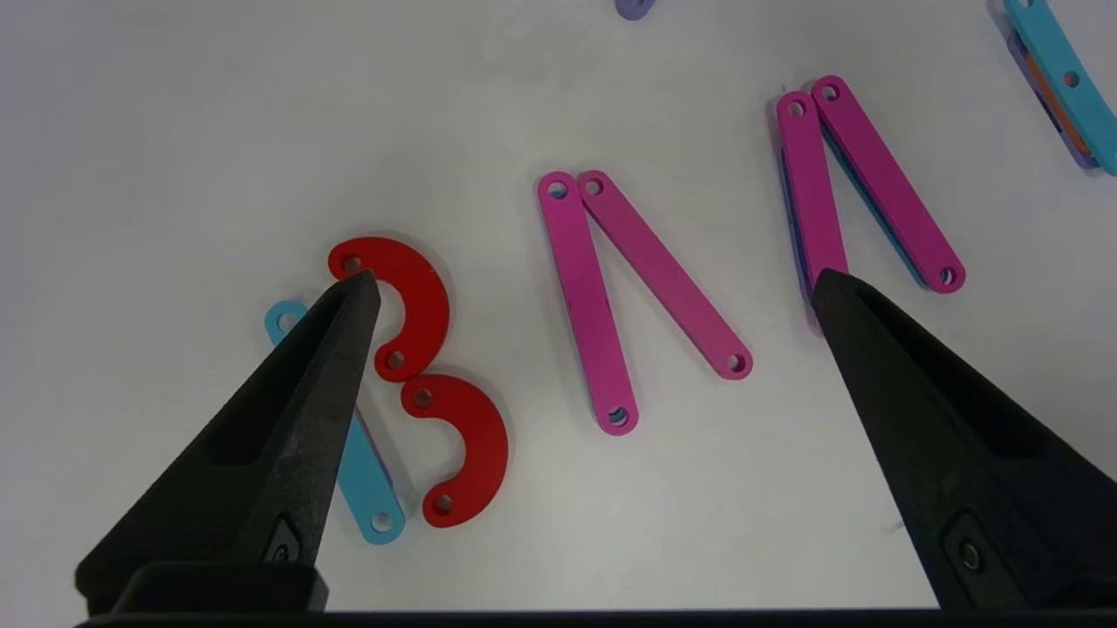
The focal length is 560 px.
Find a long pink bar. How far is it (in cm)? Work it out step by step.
Position in the image: (905, 215)
Edge pixels: (819, 80), (953, 290)
Apparent span = √((953 - 819)² + (290 - 80)²) = 249 px
Real span ≈ 12.9 cm
Distance = focal length × real span / apparent span = 560 × 12.9 / 249 = 29.0 cm
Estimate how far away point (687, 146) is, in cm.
29.2
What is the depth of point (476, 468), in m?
0.26
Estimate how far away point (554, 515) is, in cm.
27.1
